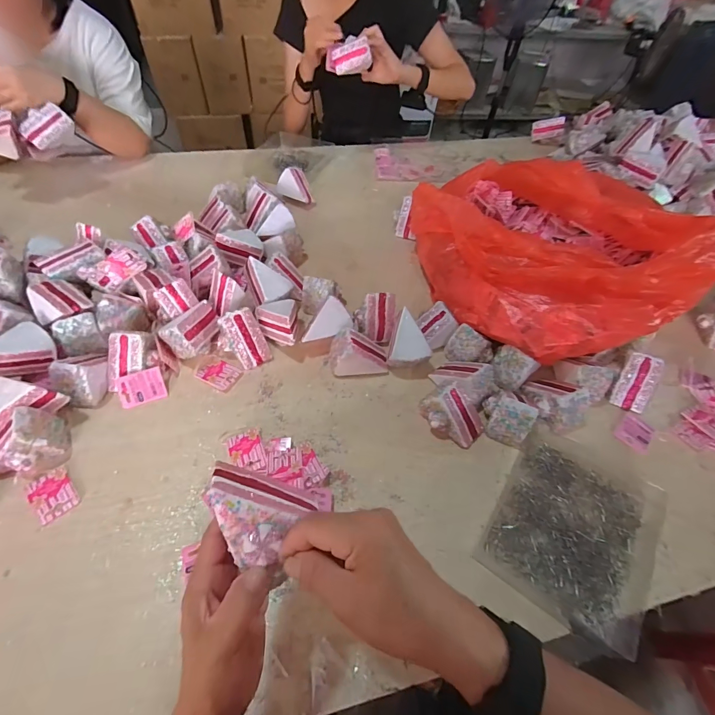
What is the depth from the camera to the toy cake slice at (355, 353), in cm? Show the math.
Opposite edges: (329, 356), (387, 356)
Physical size across the view ≈ 9.2 cm
Size in pixels = 387 - 329 = 58 px
Focal length ≈ 380 px
Depth = focal length · physical size / size in pixels = 380 · 9.2 / 58 = 60.3 cm
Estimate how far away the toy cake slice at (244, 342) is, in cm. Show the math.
Opposite edges: (227, 312), (255, 368)
Physical size across the view ≈ 10.0 cm
Size in pixels = √((255 - 227)² + (368 - 312)²) = 63 px
Depth = focal length · physical size / size in pixels = 380 · 10.0 / 63 = 60.3 cm
